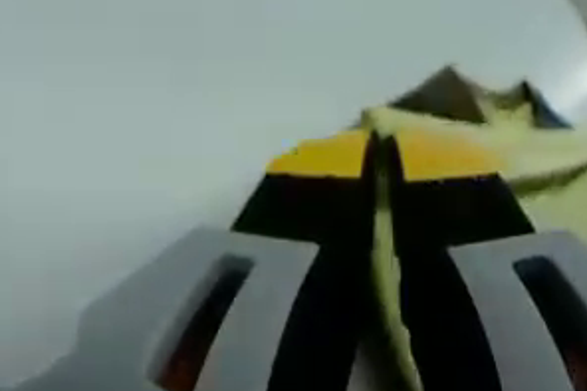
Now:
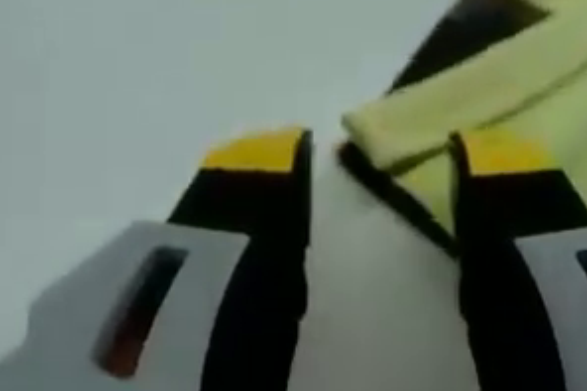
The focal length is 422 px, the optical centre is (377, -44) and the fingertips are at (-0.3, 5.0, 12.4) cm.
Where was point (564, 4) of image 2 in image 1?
[506, 127]
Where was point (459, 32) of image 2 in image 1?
[421, 104]
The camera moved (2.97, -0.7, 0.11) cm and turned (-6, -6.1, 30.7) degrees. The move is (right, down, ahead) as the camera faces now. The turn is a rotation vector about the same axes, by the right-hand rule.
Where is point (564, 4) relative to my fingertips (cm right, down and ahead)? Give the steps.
In image 1: (506, 127)
Lens distortion: too large to triangulate
Depth ≈ 25.2 cm
Right of the camera ≈ 12.0 cm
Down from the camera ≈ 3.1 cm
Offset = (right, down, depth) - fingertips = (12.0, 3.1, 25.2) - (-0.3, 5.0, 12.4) = (12.3, -1.9, 12.8) cm
Would closing now pinch that exact spot? no
